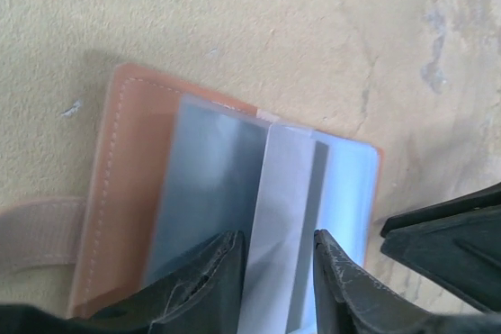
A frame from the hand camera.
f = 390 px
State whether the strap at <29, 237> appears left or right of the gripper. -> left
